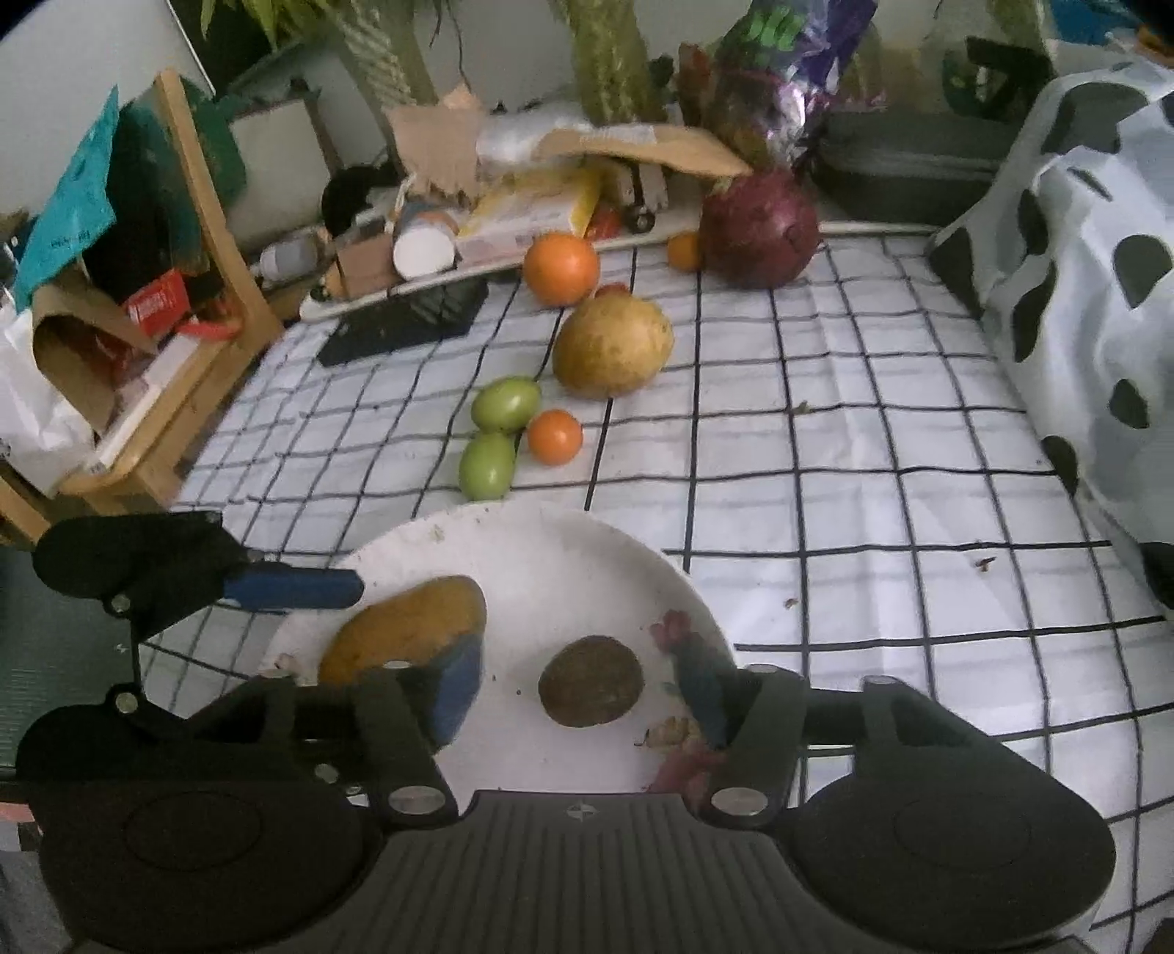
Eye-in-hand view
Between the small dark round fruit at 593,680 and the small orange fruit at 560,266, the tinier object in reality is the small dark round fruit.
Vertical direction in the photo, the small dark round fruit at 593,680 to the large yellow-brown fruit at 613,346: up.
Pushing the large yellow-brown fruit at 613,346 to the small dark round fruit at 593,680 moves it, in depth from the camera, closer
In image terms, the vertical direction the small dark round fruit at 593,680 must move to reach the small orange fruit at 560,266 is up.
toward the small dark round fruit at 593,680, the camera-relative depth direction for the small orange fruit at 560,266: closer
